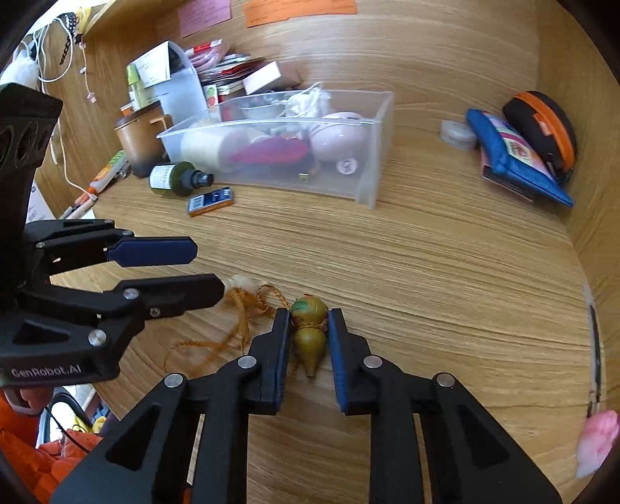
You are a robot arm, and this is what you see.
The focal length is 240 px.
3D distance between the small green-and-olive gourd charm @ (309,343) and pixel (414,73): 41.8 cm
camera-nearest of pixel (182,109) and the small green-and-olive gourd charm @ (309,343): the small green-and-olive gourd charm @ (309,343)
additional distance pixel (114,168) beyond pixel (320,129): 16.9 cm
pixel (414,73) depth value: 27.4 cm
